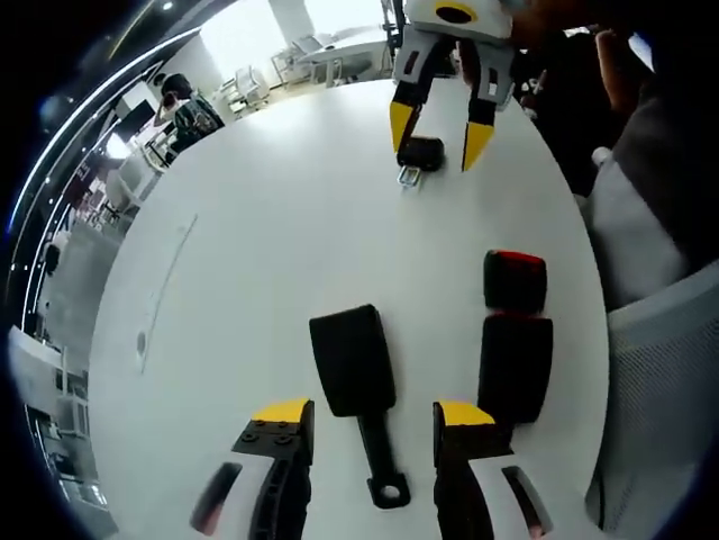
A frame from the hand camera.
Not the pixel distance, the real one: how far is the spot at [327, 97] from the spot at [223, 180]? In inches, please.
11.2
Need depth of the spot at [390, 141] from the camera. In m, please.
0.272
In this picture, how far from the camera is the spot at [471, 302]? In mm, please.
174
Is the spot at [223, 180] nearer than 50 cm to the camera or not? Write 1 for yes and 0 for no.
1
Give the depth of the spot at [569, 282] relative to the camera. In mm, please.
157
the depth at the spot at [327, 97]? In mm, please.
391
